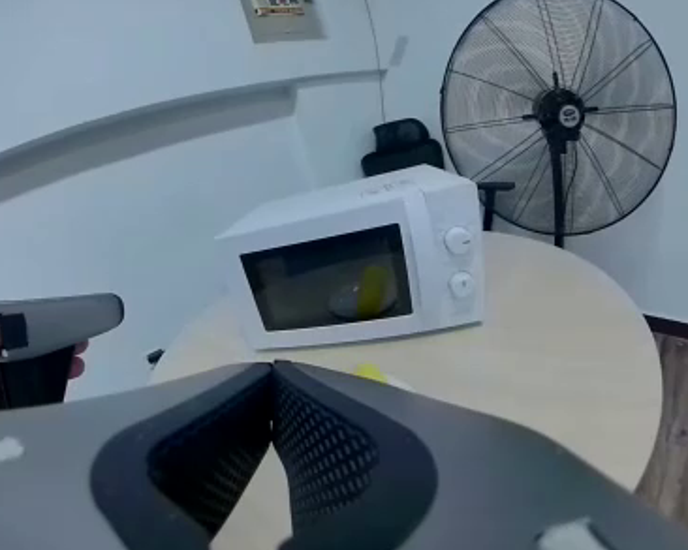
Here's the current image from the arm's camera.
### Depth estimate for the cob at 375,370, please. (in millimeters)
437mm

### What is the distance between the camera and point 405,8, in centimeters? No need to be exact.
123cm

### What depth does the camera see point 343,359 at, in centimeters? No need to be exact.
51cm

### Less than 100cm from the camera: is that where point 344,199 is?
Yes

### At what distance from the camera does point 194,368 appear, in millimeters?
539mm

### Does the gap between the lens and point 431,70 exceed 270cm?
No

